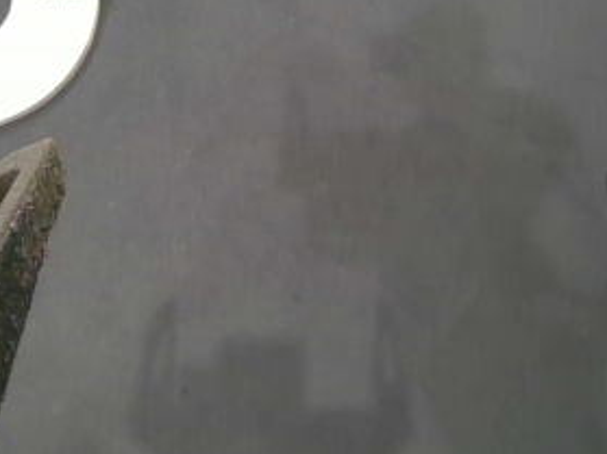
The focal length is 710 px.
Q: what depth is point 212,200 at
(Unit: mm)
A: It's roughly 357 mm from the lens.
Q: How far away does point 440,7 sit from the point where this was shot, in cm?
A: 37.7 cm, roughly.
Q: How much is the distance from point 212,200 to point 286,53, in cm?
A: About 8.8 cm, straight-line.
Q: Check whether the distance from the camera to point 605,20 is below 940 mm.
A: yes
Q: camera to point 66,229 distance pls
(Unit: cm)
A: 35.0 cm, roughly.
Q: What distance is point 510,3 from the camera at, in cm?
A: 38.0 cm or so.
